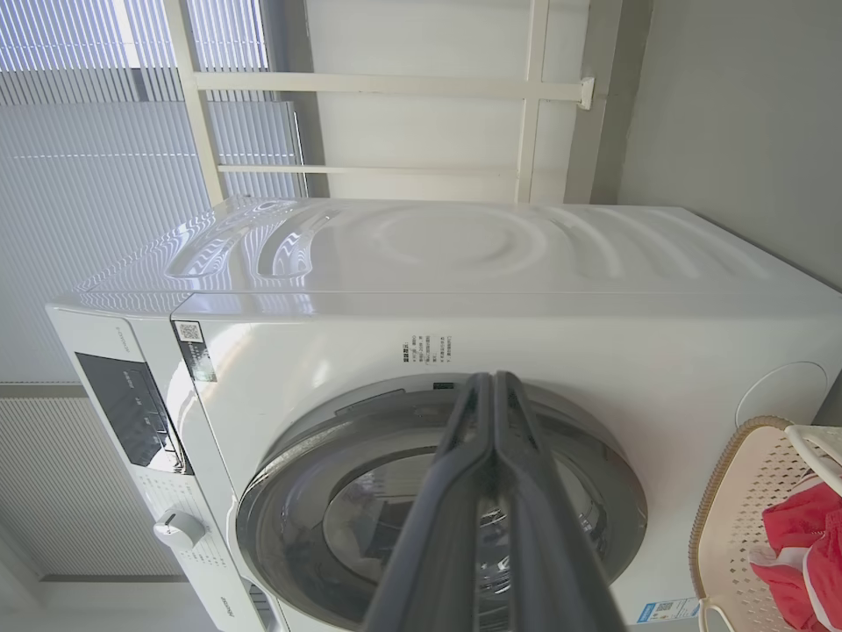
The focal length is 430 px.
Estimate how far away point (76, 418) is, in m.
1.449
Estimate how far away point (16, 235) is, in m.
1.147
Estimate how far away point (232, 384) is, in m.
0.378
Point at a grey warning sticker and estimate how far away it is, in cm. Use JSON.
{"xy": [189, 332], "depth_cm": 35.4}
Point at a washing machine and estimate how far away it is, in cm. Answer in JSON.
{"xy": [279, 341], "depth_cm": 36.5}
